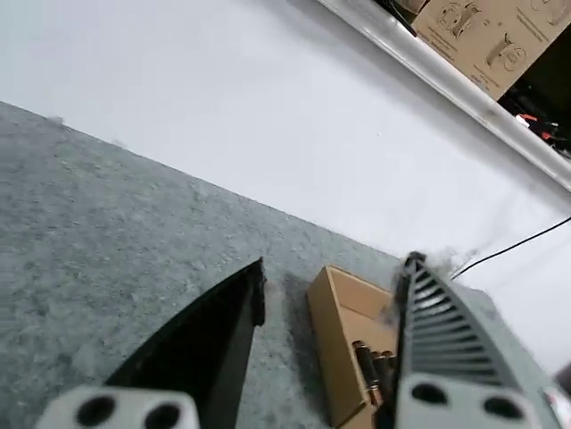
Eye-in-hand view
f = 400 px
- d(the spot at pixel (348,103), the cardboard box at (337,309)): 10 in
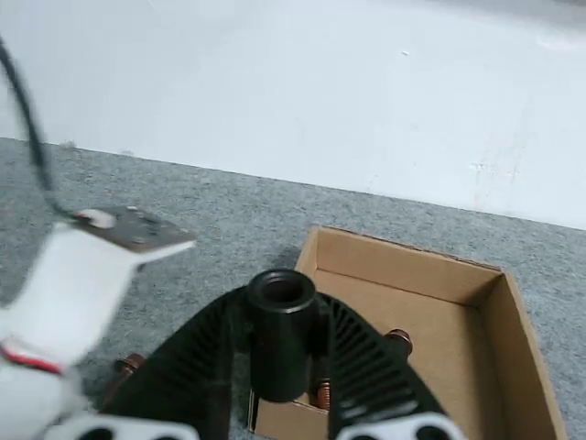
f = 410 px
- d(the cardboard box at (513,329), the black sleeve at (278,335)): 9 in
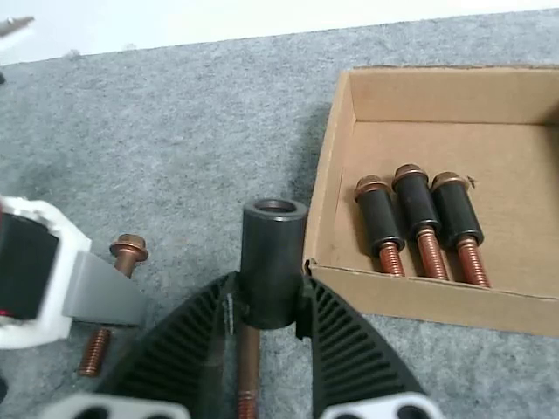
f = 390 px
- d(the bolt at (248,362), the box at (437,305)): 3 in
